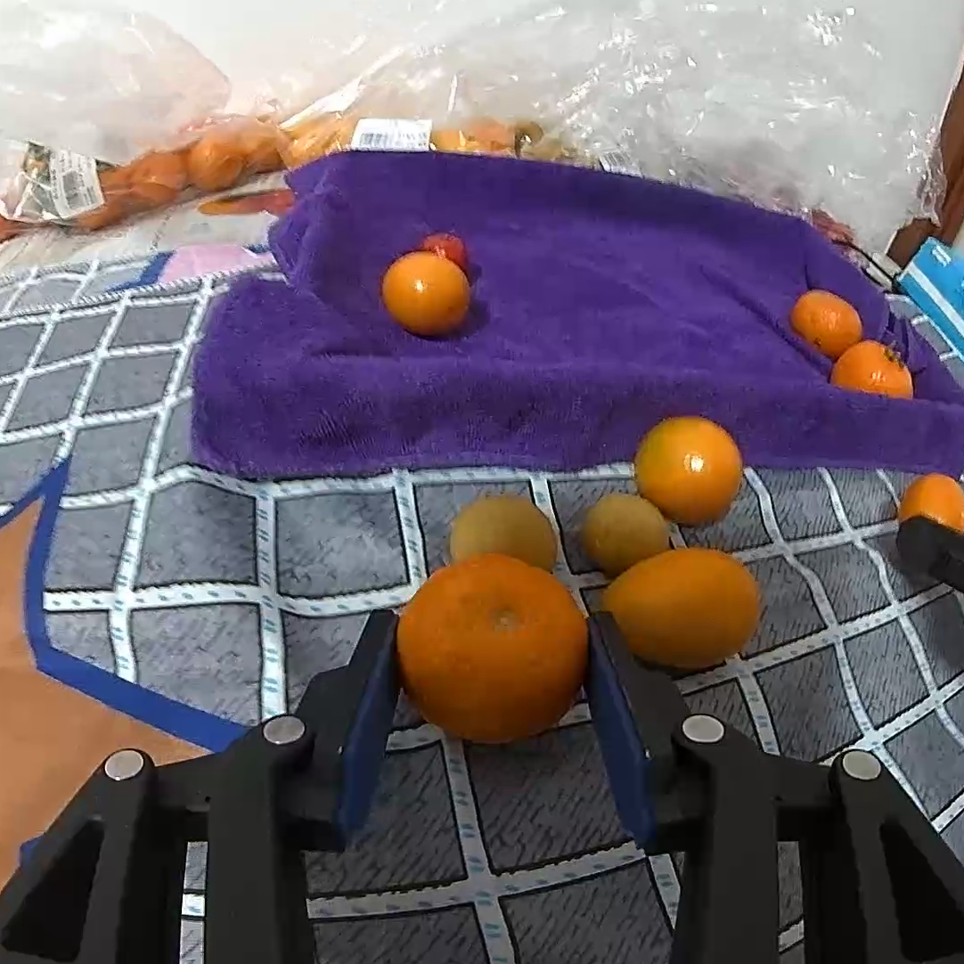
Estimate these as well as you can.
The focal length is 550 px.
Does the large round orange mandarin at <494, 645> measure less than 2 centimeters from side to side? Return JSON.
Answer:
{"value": false}
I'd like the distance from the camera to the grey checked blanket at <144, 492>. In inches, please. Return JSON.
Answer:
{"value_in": 5.5}
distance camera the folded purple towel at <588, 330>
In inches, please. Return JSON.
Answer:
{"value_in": 8.9}
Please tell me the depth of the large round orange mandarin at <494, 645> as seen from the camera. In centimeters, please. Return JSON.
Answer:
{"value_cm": 9.8}
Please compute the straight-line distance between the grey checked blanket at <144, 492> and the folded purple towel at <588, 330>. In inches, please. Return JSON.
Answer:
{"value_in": 7.2}
